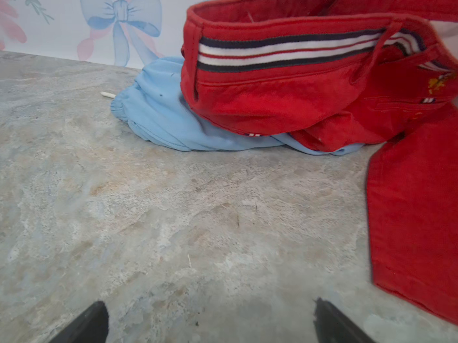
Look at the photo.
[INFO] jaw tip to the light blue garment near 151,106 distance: 21.9 centimeters
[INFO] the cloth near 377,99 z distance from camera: 28.6 centimeters
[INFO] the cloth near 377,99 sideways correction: Right 21.8 centimeters
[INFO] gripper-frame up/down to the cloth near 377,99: Up 5.5 centimeters
